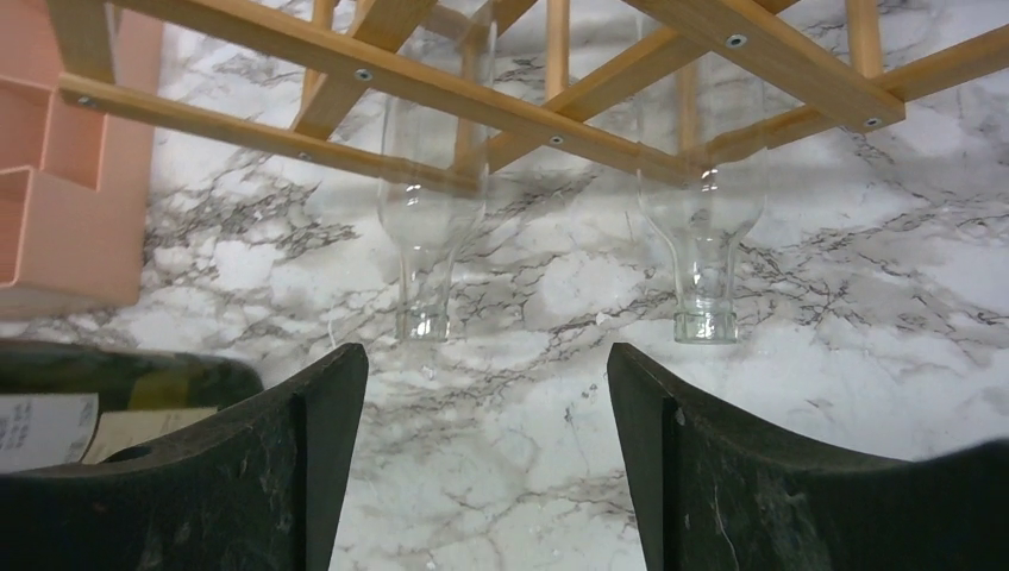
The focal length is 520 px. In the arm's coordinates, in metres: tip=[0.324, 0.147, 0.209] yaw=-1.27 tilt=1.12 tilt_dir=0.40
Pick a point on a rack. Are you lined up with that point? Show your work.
Rack: pixel (852, 95)
Spot straight below the gripper: (565, 386)
Error right in the picture: about 0.144 m
Error up in the picture: about 0.118 m
Picture right, in the arm's axes = (cos(yaw), sin(yaw)) = (cos(-1.27), sin(-1.27)) = (0.296, -0.955)
Picture up, in the arm's axes = (-sin(yaw), cos(yaw)) = (0.955, 0.296)
Move = error right * picture right + error up * picture up = 0.144 * (0.296, -0.955) + 0.118 * (0.955, 0.296) = (0.155, -0.103) m
Target = tip + move = (0.324, 0.147) + (0.155, -0.103) = (0.479, 0.044) m
Length of the move = sqrt(0.155^2 + (-0.103)^2) = 0.186 m
Lined up (within 0.02 m)? 0.186 >= 0.02, so no
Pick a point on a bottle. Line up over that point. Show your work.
Bottle: pixel (93, 399)
Spot straight below the gripper: (565, 386)
Error right in the picture: about -0.218 m
Error up in the picture: about -0.009 m
Picture right, in the arm's axes = (cos(yaw), sin(yaw)) = (cos(-1.27), sin(-1.27)) = (0.296, -0.955)
Picture up, in the arm's axes = (-sin(yaw), cos(yaw)) = (0.955, 0.296)
Move = error right * picture right + error up * picture up = -0.218 * (0.296, -0.955) + (-0.009) * (0.955, 0.296) = (-0.073, 0.206) m
Target = tip + move = (0.324, 0.147) + (-0.073, 0.206) = (0.251, 0.353) m
Length of the move = sqrt((-0.073)^2 + 0.206^2) = 0.219 m
Lined up to begin with (within 0.02 m)? 0.219 >= 0.02, so no
